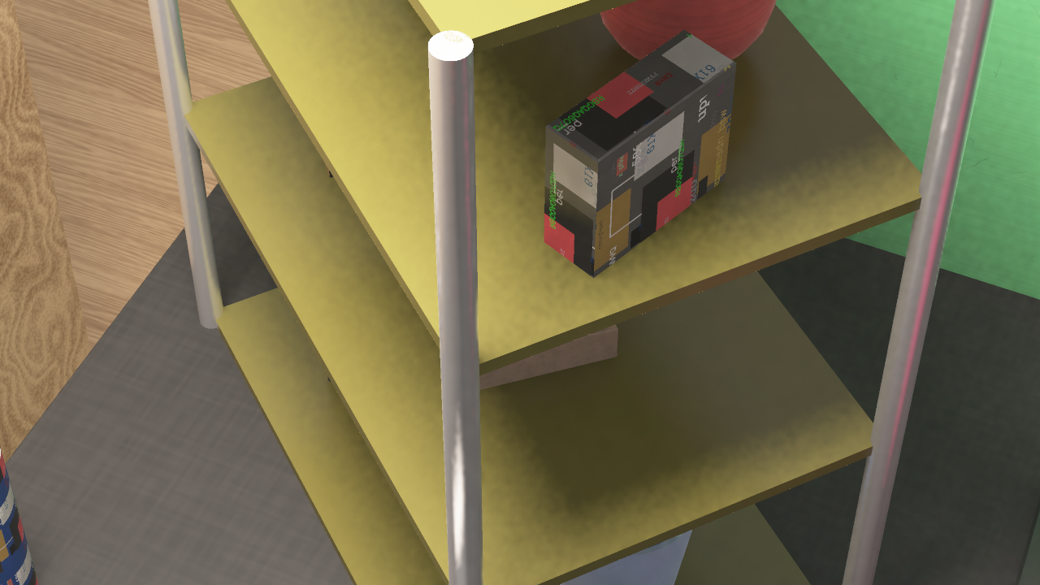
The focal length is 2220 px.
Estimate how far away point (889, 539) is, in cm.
129.8
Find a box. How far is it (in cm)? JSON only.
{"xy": [637, 152], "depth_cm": 91.0}
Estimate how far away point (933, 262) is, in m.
1.002
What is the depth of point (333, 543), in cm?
129.1
